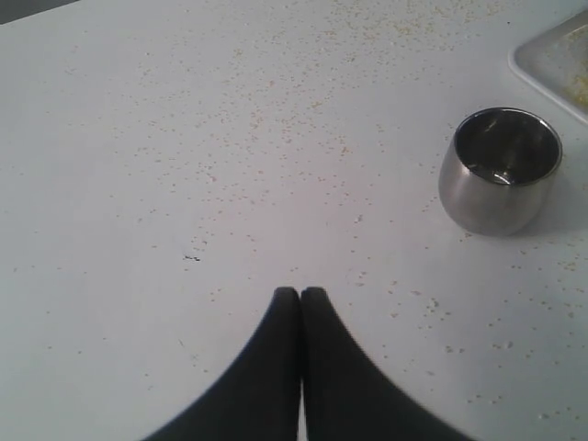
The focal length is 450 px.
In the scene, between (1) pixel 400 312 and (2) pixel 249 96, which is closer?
(1) pixel 400 312

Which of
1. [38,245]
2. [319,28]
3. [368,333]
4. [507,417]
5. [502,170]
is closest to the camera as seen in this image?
[507,417]

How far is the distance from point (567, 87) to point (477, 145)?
14.7 centimetres

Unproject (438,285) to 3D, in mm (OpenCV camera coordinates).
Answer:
(106, 62, 331)

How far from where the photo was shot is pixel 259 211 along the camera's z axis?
388 millimetres

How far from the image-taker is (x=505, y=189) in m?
0.286

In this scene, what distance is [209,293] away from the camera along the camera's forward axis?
0.353 m

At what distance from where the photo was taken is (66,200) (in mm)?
424

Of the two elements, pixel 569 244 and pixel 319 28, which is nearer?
pixel 569 244

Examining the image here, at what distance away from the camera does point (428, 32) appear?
0.478m

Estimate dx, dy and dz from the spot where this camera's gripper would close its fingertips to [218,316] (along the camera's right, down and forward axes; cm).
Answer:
(-5.8, 5.6, 22.2)

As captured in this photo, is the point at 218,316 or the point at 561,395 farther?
the point at 218,316

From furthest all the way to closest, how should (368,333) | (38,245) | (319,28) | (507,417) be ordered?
(319,28), (38,245), (368,333), (507,417)

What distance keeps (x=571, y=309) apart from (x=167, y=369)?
0.283 metres

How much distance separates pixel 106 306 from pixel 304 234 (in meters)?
0.167

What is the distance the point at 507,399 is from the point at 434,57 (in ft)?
1.044

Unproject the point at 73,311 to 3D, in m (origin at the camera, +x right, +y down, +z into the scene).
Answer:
(-0.174, 0.088, 0.361)

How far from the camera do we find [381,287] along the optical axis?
0.337 m

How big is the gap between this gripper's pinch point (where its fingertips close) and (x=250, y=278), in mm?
240

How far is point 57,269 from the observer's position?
38.4 centimetres

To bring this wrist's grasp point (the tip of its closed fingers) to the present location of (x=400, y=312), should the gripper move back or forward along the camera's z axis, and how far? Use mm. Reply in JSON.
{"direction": "forward", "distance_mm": 205}

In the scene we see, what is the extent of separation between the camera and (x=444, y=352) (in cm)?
30.6

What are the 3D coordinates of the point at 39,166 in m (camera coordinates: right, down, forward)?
(-0.250, -0.033, 0.452)

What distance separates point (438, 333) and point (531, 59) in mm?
283

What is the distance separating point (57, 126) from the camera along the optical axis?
481 millimetres

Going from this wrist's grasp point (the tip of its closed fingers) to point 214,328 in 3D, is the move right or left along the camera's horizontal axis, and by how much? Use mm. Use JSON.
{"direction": "left", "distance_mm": 60}

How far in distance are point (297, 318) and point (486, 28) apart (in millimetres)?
468
